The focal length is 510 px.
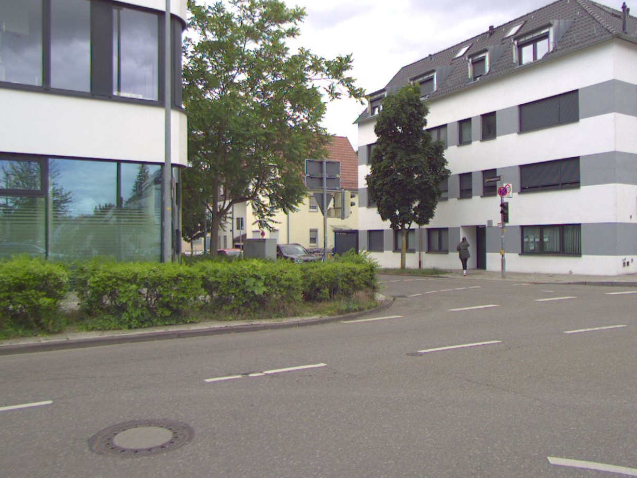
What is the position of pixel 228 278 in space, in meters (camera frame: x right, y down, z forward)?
(-1.77, 0.75, 9.96)

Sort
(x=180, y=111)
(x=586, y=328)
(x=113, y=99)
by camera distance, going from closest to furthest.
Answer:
(x=586, y=328) → (x=113, y=99) → (x=180, y=111)

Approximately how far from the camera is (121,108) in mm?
12213

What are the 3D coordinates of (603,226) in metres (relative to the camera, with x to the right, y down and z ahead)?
(11.51, -0.51, 21.46)

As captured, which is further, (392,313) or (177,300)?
(392,313)

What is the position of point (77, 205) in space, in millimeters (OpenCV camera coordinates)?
(-5749, -763, 11847)

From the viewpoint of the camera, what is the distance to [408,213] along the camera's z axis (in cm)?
2720

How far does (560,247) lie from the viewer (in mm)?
23146

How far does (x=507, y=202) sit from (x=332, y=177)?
11.5 m

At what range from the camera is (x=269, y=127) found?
16.8 metres

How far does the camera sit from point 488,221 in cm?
2611

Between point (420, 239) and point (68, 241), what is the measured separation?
21.8 meters

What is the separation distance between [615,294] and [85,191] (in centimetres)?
1344

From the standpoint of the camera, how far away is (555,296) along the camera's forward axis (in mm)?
13217

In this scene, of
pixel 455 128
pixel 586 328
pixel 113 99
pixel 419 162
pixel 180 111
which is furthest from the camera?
pixel 455 128

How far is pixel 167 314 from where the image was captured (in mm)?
9346

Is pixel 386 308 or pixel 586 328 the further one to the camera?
pixel 386 308

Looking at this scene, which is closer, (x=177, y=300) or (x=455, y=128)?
(x=177, y=300)

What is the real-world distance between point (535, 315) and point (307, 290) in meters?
4.88

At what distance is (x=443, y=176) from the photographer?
28659mm

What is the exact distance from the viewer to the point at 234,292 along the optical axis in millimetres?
10071

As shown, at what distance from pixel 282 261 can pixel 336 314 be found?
1.58 metres

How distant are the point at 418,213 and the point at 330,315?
17433mm
